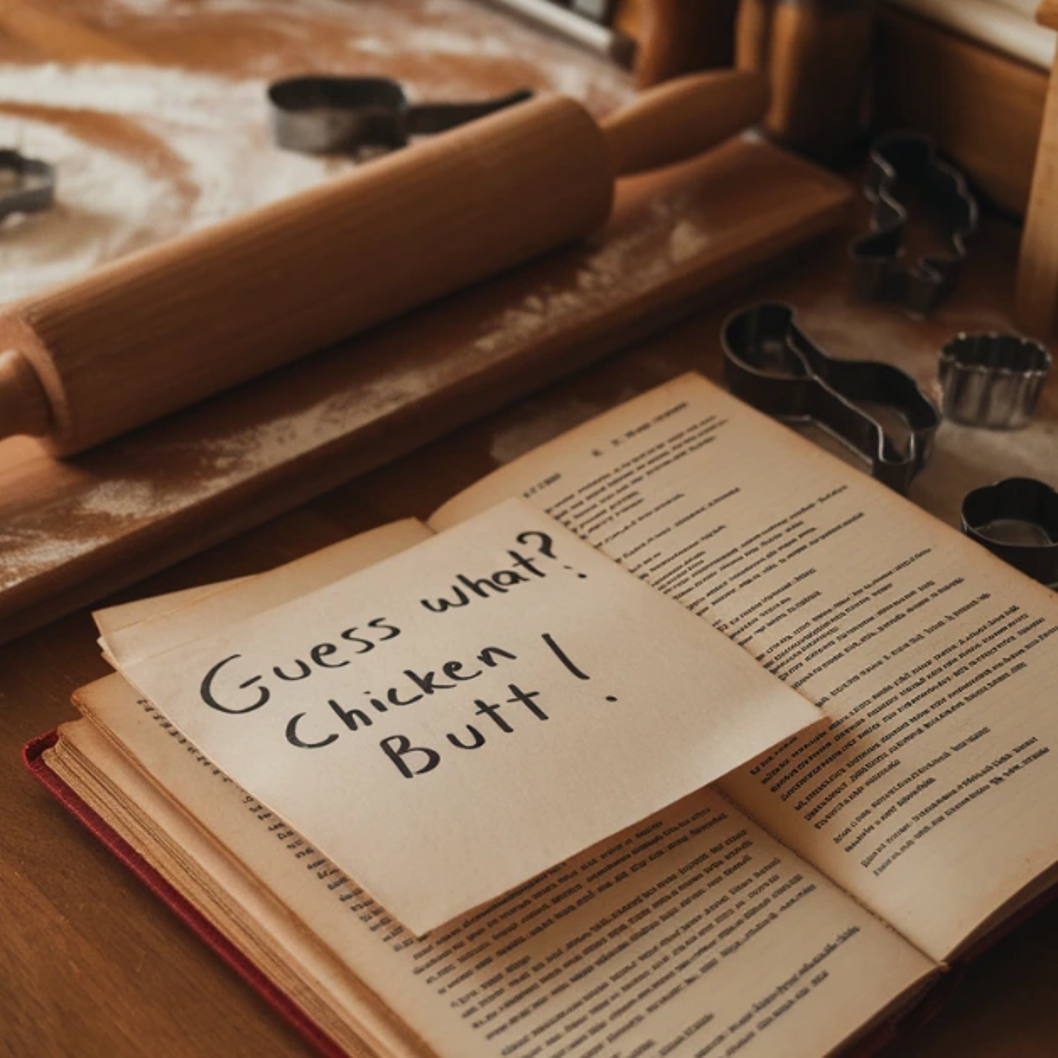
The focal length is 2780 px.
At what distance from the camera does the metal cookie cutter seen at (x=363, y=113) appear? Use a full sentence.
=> From the lens, the metal cookie cutter seen at (x=363, y=113) is about 109.5 centimeters away.
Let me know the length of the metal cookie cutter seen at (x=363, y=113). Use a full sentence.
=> The length of the metal cookie cutter seen at (x=363, y=113) is about 10.3 centimeters.
